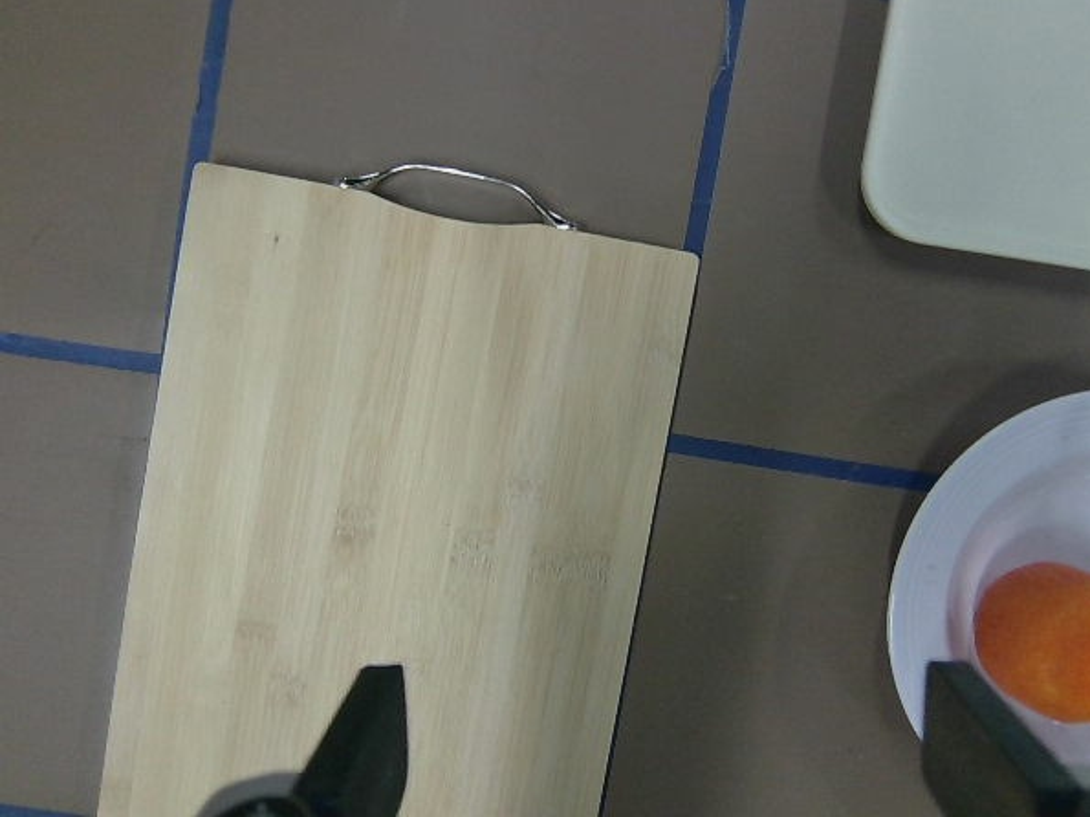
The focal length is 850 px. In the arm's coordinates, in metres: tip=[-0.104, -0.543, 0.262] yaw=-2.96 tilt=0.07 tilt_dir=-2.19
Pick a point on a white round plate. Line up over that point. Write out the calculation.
White round plate: at (1068, 486)
Spot straight below the gripper: (592, 467)
Offset right in the image ≈ 0.239 m
Offset up in the image ≈ -0.013 m
Image right, in the arm's axes = (cos(yaw), sin(yaw)) = (cos(-2.96), sin(-2.96)) = (-0.984, -0.181)
Image up, in the arm's axes = (-sin(yaw), cos(yaw)) = (0.181, -0.984)
Move = offset right · image right + offset up · image up = 0.239 · (-0.984, -0.181) + (-0.013) · (0.181, -0.984) = (-0.238, -0.030) m
New position = tip + move = (-0.104, -0.543) + (-0.238, -0.030) = (-0.342, -0.573) m
Length of the move = √((-0.238)² + (-0.030)²) = 0.240 m
Already lined up (within 0.02 m)? 0.240 ≥ 0.02, so no
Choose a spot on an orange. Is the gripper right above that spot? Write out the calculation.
Orange: at (1065, 638)
Spot straight below the gripper: (592, 467)
Offset right in the image ≈ 0.211 m
Offset up in the image ≈ -0.074 m
Image right, in the arm's axes = (cos(yaw), sin(yaw)) = (cos(-2.96), sin(-2.96)) = (-0.984, -0.181)
Image up, in the arm's axes = (-sin(yaw), cos(yaw)) = (0.181, -0.984)
Move = offset right · image right + offset up · image up = 0.211 · (-0.984, -0.181) + (-0.074) · (0.181, -0.984) = (-0.221, 0.035) m
New position = tip + move = (-0.104, -0.543) + (-0.221, 0.035) = (-0.325, -0.508) m
Length of the move = √((-0.221)² + 0.035²) = 0.224 m
Lined up (within 0.02 m)? 0.224 ≥ 0.02, so no
